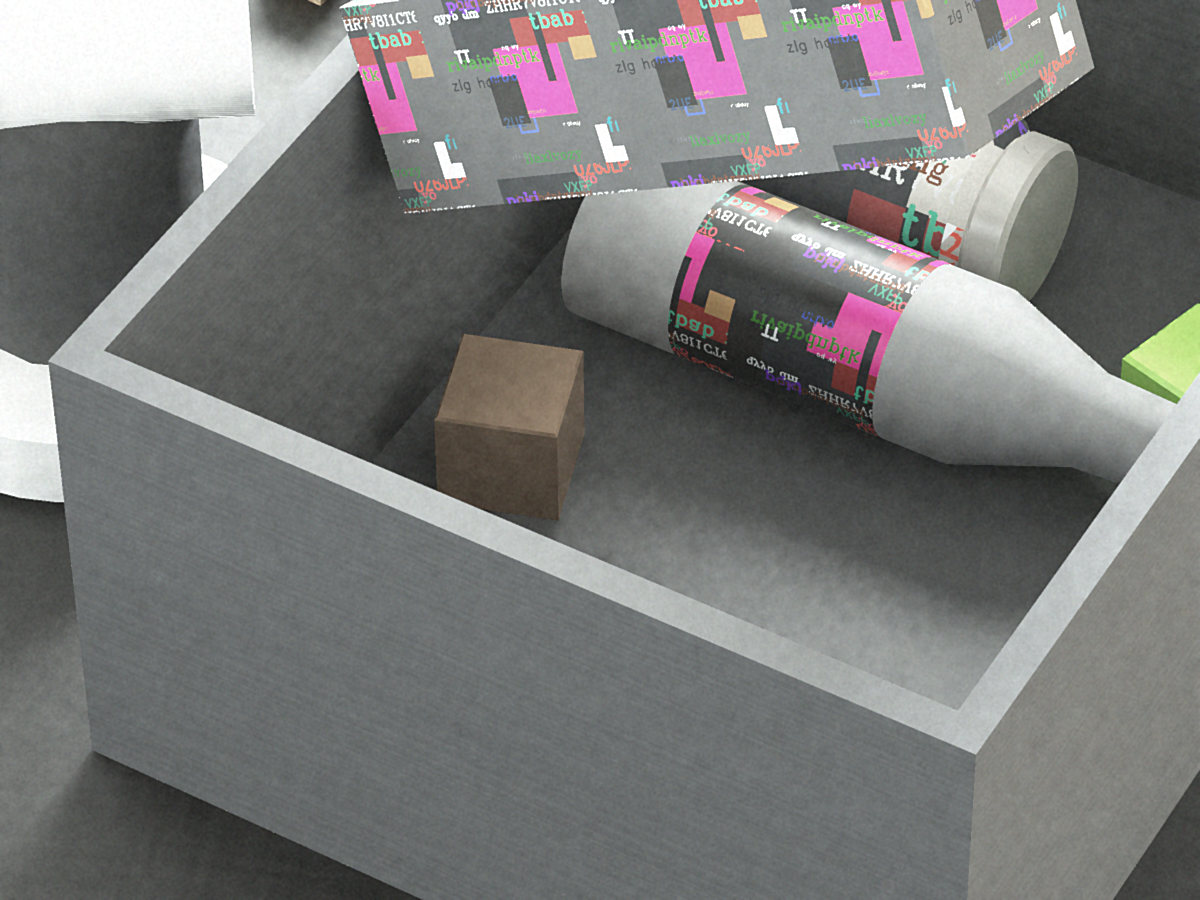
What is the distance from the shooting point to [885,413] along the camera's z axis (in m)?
1.770

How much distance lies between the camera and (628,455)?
5.908ft

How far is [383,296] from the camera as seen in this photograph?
176.0 cm

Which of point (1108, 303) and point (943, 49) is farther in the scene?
point (1108, 303)

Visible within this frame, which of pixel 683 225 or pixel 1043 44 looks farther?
pixel 683 225

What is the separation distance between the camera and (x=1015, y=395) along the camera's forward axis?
1.754 m

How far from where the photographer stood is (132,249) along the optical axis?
5.758 feet

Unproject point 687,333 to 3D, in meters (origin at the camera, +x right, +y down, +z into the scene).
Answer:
(0.028, -0.038, 1.796)

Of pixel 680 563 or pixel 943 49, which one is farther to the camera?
pixel 680 563

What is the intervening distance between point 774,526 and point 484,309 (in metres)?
0.131

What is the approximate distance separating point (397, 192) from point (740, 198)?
123mm

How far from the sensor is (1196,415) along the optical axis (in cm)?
157.7

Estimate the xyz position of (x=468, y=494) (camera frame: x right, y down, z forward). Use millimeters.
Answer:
(-42, 14, 1780)

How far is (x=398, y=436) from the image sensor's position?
71.16 inches

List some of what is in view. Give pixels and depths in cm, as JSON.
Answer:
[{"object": "cube", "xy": [510, 426], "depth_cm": 175.5}]

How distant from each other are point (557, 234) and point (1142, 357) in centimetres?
21.2

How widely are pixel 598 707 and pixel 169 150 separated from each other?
10.88 inches

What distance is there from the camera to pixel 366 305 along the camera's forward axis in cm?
175.1
